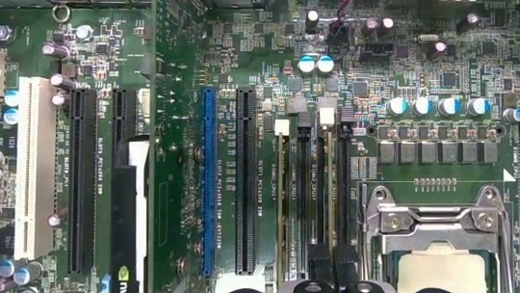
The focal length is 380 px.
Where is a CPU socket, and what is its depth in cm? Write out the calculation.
Position in the image: (438, 254)
Edge pixels: (361, 251), (512, 251)
Size in pixels = 512 - 361 = 151 px
True size ~ 7.8 cm
Depth = focal length * true size / size in pixels = 380 * 7.8 / 151 = 19.6 cm
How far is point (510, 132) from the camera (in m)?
0.195
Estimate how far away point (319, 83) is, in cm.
19.5
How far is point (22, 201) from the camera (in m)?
0.175
